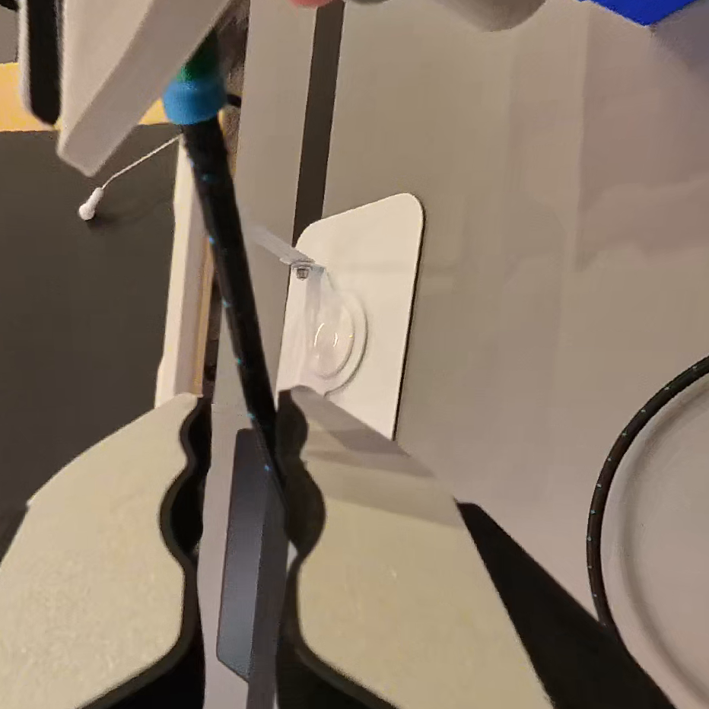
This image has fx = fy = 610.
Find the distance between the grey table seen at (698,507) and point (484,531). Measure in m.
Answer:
The distance is about 0.271 m.
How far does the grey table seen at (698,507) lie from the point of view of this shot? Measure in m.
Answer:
The depth is 0.316 m.
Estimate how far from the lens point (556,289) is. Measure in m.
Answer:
Looks like 0.398 m.
